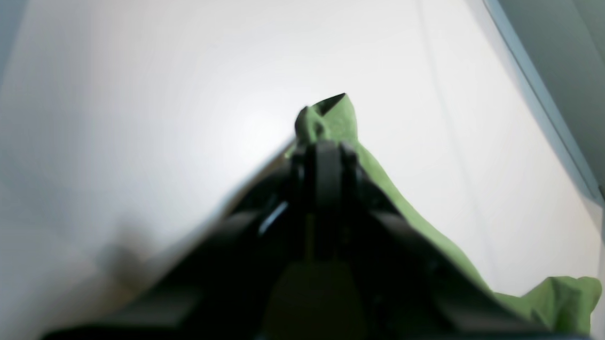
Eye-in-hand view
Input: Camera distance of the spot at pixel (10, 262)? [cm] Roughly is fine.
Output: About 15 cm.
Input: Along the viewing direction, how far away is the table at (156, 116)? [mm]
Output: The camera is 199 mm from the table at (156, 116).
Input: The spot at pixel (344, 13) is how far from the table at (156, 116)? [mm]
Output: That's roughly 237 mm.
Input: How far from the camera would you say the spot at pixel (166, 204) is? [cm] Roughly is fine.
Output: Its depth is about 19 cm.
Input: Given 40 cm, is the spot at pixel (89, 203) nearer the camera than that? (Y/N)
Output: Y
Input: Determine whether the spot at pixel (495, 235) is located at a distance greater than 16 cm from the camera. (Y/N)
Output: Y
